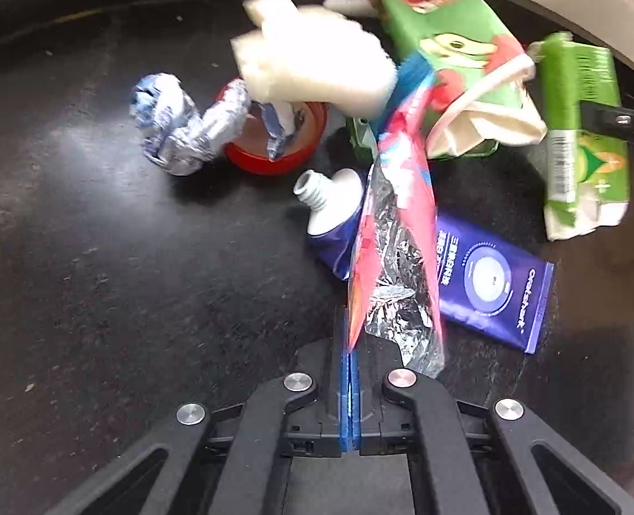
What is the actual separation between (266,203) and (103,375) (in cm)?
12.9

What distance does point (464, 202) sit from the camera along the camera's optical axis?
0.205 meters

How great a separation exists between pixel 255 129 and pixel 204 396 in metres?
0.138

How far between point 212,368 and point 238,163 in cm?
10.6

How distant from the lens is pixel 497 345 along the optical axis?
0.622ft

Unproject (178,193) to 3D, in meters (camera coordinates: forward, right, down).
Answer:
(0.169, -0.074, -0.033)

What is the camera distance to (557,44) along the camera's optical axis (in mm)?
139

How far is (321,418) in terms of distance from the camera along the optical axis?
7.6cm

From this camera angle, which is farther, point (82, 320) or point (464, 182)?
point (464, 182)

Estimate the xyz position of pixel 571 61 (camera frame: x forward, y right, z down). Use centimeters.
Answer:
(13.5, 15.3, -11.7)

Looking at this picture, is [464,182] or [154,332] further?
[464,182]

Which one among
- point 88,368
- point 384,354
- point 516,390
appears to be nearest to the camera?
point 384,354

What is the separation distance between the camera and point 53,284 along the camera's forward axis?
0.477 ft

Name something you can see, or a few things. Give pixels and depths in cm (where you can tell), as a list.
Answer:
- blue toothpaste tube (490, 280): 18.3 cm
- green cartoon paper cup (451, 47)
- black tabletop (65, 285): 14.7 cm
- red ring (242, 158)
- white foam chunk (314, 58)

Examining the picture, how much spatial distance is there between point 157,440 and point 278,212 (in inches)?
5.24

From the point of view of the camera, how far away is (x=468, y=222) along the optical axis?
0.611ft

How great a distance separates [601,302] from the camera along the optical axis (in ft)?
0.718

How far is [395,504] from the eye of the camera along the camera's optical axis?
0.517ft
